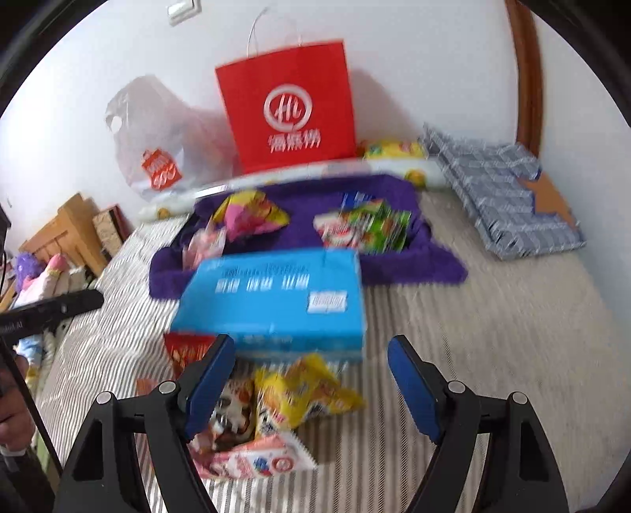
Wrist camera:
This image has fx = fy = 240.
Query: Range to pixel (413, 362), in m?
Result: 0.085
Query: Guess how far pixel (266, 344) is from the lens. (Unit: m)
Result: 0.170
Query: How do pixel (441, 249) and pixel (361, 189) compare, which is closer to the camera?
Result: pixel (441, 249)
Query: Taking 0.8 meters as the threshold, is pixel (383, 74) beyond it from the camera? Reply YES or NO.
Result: NO
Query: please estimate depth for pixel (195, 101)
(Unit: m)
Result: 0.425
